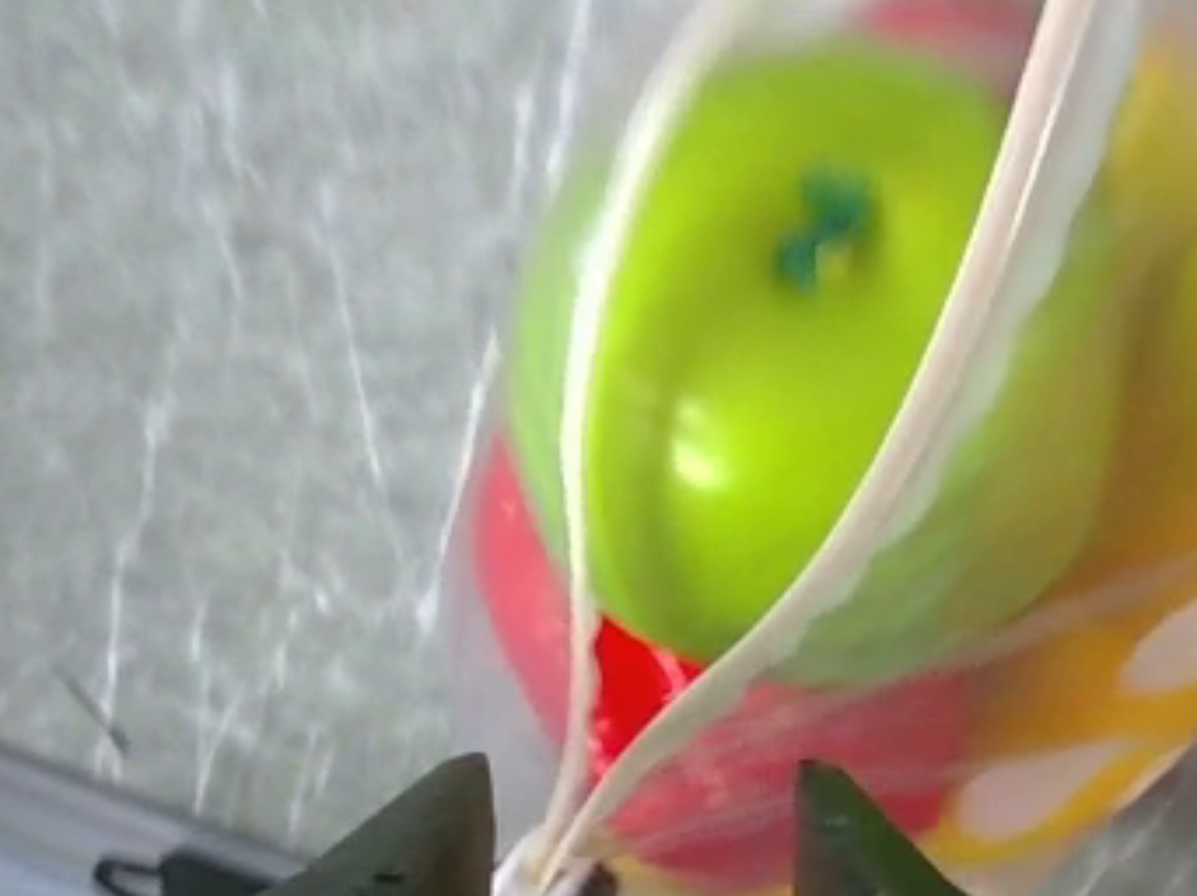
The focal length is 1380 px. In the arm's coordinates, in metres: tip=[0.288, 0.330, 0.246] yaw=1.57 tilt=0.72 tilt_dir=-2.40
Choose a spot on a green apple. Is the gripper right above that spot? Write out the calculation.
Green apple: pixel (817, 187)
Spot straight below the gripper: (1148, 413)
Offset right in the image ≈ -0.008 m
Offset up in the image ≈ 0.060 m
Image right, in the arm's axes = (cos(yaw), sin(yaw)) = (cos(1.57), sin(1.57)) = (0.001, 1.000)
Image up, in the arm's axes = (-sin(yaw), cos(yaw)) = (-1.000, 0.001)
Move = offset right × image right + offset up × image up = -0.008 × (0.001, 1.000) + 0.060 × (-1.000, 0.001) = (-0.060, -0.008) m
New position = tip + move = (0.288, 0.330) + (-0.060, -0.008) = (0.228, 0.322) m
Length of the move = √((-0.060)² + (-0.008)²) = 0.061 m
Lined up (within 0.02 m)? 0.061 ≥ 0.02, so no
